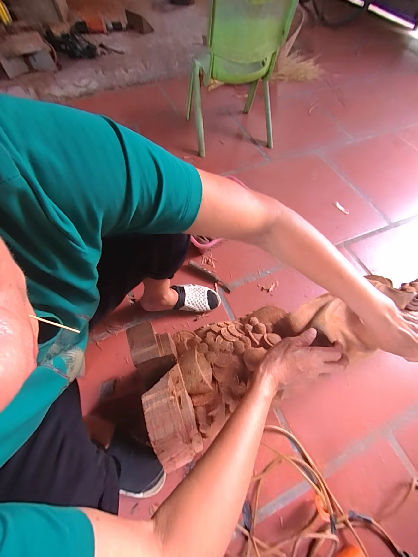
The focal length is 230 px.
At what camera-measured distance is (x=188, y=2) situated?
5.275ft

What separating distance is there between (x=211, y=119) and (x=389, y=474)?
5.154 feet

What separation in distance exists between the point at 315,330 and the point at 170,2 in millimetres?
2488

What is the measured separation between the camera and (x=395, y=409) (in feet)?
1.989

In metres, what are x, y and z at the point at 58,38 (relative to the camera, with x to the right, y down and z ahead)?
(-0.781, -1.240, 1.170)

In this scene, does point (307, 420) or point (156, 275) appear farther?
point (307, 420)

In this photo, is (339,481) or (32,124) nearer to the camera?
(32,124)

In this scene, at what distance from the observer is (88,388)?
592 mm

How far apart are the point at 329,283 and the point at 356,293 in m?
0.038

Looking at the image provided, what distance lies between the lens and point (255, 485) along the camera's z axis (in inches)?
20.12

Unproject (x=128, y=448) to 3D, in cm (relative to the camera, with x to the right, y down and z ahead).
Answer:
(-18.1, 38.1, 51.6)

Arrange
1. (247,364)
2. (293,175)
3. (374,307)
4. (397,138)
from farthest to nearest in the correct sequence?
1. (397,138)
2. (293,175)
3. (247,364)
4. (374,307)

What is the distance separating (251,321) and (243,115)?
4.273 ft

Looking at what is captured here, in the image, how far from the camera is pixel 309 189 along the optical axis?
1016mm

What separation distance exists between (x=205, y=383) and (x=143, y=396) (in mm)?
93

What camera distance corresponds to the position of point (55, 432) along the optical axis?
277 millimetres

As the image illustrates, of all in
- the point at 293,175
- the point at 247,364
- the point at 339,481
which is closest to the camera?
the point at 247,364

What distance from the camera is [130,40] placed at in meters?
1.354

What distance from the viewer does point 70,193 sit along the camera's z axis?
0.157 m

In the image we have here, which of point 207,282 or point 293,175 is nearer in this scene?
point 207,282

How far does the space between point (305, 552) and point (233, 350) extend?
46.5 centimetres

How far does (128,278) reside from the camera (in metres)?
0.423

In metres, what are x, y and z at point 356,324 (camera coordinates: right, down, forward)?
(0.273, 0.085, 0.424)
